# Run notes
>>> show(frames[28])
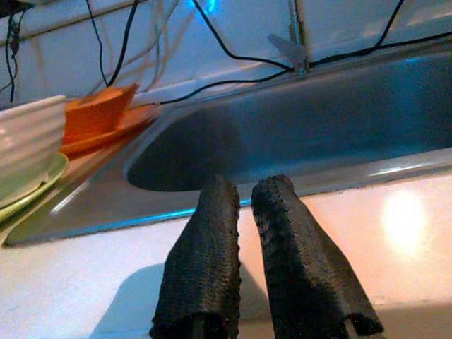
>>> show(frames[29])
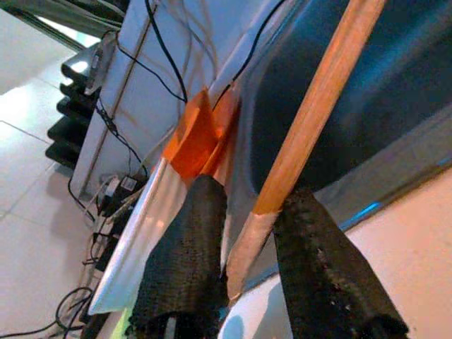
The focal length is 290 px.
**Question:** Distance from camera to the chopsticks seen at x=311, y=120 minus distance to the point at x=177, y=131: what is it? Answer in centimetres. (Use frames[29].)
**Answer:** -45.8 centimetres

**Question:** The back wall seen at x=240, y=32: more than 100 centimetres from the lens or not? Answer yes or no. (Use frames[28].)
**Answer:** no

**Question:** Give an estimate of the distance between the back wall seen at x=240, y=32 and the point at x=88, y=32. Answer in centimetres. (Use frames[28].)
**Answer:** 29.7 centimetres

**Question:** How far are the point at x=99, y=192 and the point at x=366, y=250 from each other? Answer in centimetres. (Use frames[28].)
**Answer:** 19.0 centimetres

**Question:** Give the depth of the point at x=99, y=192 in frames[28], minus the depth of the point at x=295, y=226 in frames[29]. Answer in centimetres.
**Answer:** 14.6 centimetres

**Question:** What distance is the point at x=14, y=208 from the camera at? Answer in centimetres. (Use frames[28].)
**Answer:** 21.2 centimetres

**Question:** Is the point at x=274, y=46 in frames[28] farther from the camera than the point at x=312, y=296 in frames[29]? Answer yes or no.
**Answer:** yes

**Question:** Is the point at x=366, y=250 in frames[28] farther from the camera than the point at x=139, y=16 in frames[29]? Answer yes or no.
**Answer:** no

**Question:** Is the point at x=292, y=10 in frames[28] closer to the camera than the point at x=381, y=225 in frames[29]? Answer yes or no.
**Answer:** no

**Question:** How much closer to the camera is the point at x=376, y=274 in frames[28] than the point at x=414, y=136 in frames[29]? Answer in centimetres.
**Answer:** 2.2 centimetres

